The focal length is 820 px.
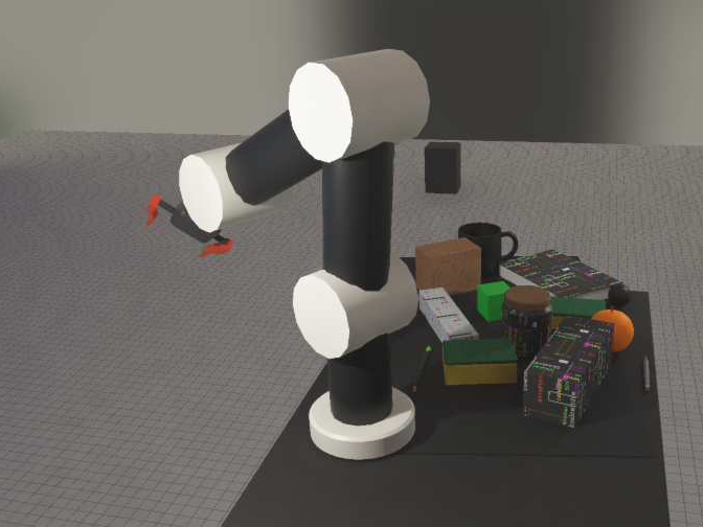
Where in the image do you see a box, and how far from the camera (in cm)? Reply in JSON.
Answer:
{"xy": [445, 316], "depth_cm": 135.6}

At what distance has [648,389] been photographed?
1.18 meters

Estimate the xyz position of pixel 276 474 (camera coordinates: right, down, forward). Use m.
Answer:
(-0.095, 0.269, 1.049)

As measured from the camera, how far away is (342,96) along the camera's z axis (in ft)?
2.83

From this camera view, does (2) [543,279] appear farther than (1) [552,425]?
Yes

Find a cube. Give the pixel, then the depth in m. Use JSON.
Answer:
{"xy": [491, 299], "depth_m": 1.394}

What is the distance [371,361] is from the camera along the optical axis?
1.04 m

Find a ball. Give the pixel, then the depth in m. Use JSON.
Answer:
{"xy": [619, 295], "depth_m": 1.418}

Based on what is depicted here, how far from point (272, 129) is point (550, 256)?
2.547 ft

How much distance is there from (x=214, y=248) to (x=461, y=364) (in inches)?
17.80

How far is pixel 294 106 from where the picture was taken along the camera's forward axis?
3.051 ft

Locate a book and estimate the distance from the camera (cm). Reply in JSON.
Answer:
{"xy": [558, 275], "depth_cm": 151.1}

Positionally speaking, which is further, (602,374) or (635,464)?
(602,374)

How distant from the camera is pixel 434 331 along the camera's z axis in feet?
4.54

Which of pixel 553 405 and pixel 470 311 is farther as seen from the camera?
pixel 470 311

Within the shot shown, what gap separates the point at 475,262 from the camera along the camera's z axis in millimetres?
1510

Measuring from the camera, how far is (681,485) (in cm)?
220.6

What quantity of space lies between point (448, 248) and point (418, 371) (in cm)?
33.2

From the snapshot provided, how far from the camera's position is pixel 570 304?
137.7cm

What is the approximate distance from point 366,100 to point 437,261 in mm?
647

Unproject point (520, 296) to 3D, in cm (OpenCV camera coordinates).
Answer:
(26.4, 5.1, 126.9)
